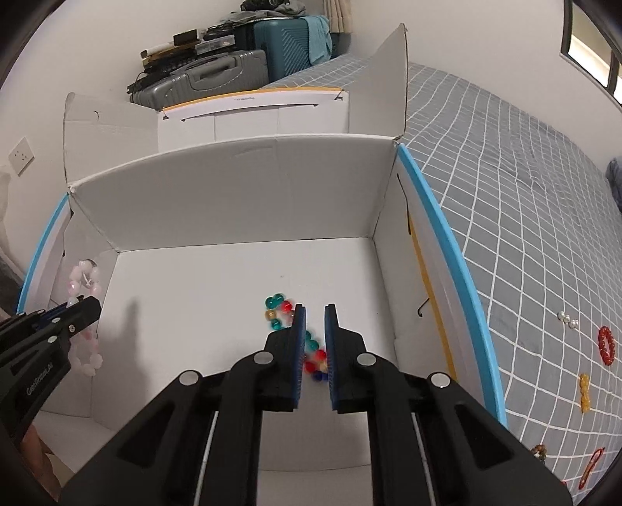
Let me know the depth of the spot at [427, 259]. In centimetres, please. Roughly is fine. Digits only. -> 13
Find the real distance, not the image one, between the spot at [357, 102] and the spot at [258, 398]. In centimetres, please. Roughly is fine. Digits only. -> 35
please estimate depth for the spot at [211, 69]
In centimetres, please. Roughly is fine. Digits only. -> 50
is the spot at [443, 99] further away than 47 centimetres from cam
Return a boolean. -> true
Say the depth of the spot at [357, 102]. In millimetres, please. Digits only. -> 290
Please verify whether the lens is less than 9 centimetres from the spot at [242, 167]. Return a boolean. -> false
